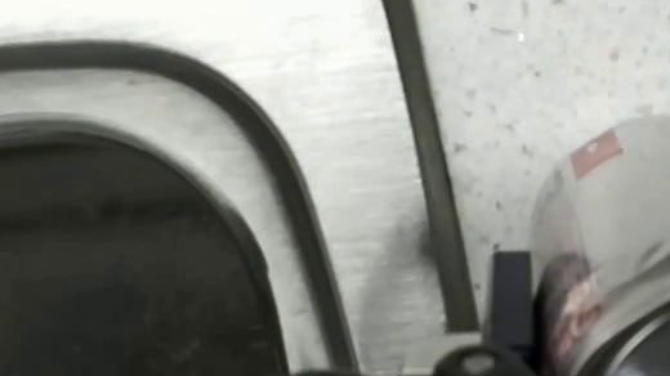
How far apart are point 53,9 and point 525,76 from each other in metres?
0.111

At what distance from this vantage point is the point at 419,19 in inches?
8.59

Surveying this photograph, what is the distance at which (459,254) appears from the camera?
0.226 meters

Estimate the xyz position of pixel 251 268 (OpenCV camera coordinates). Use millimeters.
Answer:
(-20, 20, 243)

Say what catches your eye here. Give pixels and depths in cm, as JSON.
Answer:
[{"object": "sink", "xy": [335, 68], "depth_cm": 22.2}]

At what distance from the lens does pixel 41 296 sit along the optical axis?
400 millimetres

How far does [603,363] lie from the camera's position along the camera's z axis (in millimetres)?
124

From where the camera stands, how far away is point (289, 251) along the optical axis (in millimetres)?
236

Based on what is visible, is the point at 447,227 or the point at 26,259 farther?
the point at 26,259

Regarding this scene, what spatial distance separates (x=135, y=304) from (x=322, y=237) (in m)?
0.180

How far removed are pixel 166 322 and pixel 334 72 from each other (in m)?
0.198

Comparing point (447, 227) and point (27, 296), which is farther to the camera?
point (27, 296)

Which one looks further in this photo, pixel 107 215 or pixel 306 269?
pixel 107 215

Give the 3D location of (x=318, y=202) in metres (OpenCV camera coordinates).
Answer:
(-0.003, 0.004, 0.230)

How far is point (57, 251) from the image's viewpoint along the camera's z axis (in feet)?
1.282

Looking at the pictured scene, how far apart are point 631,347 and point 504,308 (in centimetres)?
2.9

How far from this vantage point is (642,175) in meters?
0.164

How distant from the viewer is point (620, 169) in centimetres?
17.4
